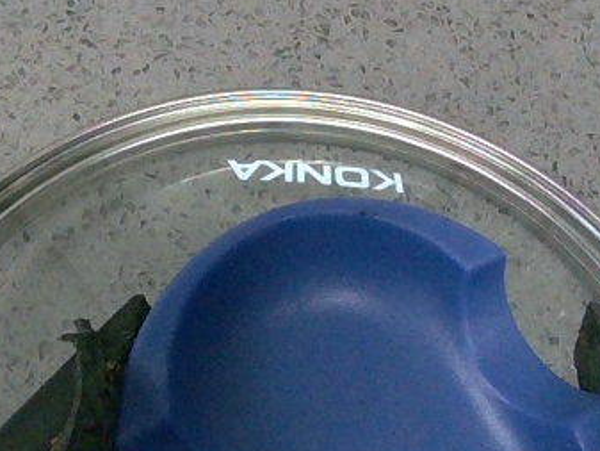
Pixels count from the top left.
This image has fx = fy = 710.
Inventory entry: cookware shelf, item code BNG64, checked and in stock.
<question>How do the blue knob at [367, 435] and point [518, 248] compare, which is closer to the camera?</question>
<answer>blue knob at [367, 435]</answer>
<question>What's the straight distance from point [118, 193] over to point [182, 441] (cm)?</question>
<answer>9</answer>
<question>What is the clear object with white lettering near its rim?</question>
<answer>A glass lid</answer>
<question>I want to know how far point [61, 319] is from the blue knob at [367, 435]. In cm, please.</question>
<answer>8</answer>
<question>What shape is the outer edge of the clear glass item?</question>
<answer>Round</answer>
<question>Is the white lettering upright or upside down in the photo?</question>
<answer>Upside down</answer>
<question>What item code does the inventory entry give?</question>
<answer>The item code is BNG64.</answer>
